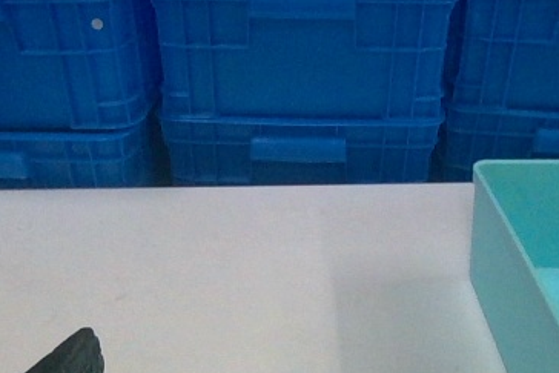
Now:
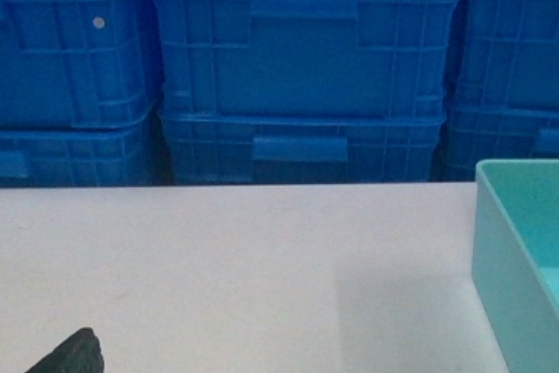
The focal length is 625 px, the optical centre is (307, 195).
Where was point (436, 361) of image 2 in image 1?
[435, 361]
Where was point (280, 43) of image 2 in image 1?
[278, 44]
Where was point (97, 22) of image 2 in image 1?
[96, 23]
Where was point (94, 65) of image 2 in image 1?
[92, 66]
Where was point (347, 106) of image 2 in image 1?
[346, 107]
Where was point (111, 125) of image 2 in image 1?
[109, 126]
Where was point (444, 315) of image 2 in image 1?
[442, 315]
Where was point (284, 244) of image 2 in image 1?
[283, 245]
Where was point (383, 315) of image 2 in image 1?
[381, 315]
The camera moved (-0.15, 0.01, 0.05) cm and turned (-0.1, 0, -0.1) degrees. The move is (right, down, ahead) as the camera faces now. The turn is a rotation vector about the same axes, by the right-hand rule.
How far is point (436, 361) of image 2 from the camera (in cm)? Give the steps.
Same point in image 1: (435, 361)
Lens distortion: small
Corrected for the turn = (435, 361) rotated by (0.1, 0, 0.1) degrees = (435, 360)
Shift in x = 435 - 436 = -1 px, too small to triangulate
Depth by eye: about 43.0 cm
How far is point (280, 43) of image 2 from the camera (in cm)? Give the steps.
Same point in image 1: (278, 44)
Lens distortion: small
Corrected for the turn = (278, 44) rotated by (0.1, 0, 0.1) degrees = (278, 43)
Shift in x = 278 - 280 = -2 px, too small to triangulate
Depth by eye: about 62.4 cm
